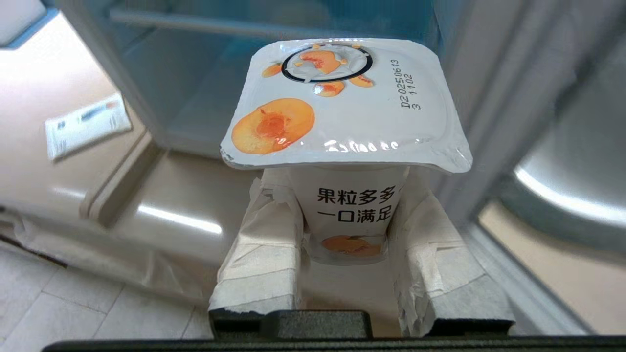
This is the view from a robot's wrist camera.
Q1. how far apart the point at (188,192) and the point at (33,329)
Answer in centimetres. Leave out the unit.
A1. 133.0

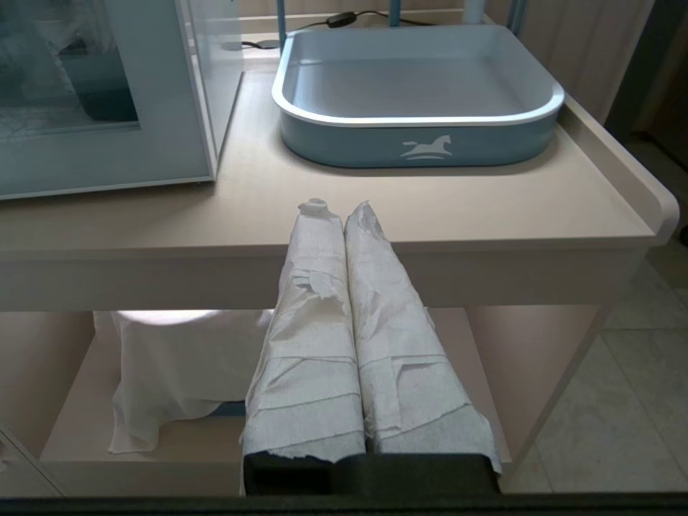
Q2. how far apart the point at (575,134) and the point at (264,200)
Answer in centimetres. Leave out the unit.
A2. 37.7

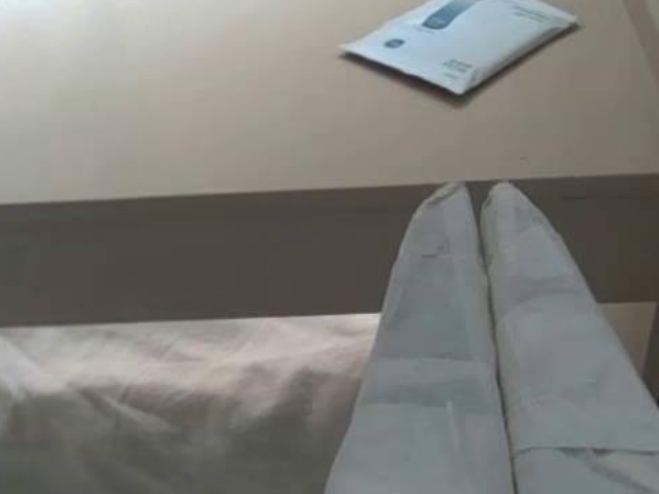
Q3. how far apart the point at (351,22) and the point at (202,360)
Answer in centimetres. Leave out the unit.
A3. 35.8

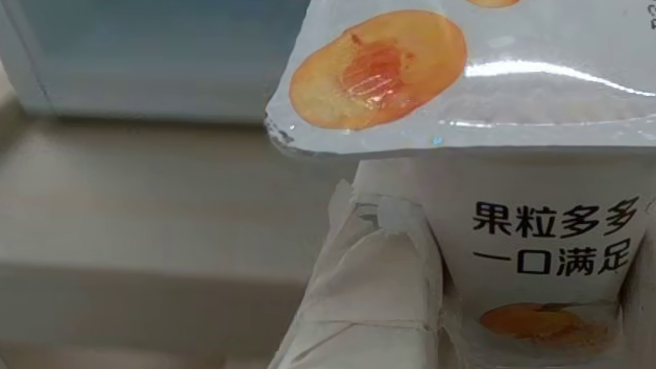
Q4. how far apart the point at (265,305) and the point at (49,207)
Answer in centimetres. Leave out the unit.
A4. 16.5

